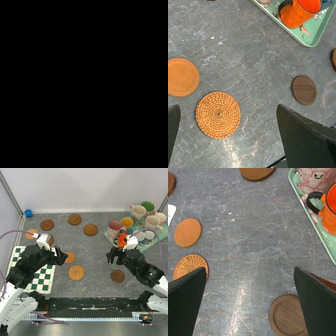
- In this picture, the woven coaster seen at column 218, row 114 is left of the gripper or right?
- Left
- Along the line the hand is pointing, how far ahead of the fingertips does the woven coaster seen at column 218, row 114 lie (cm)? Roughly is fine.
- 12 cm
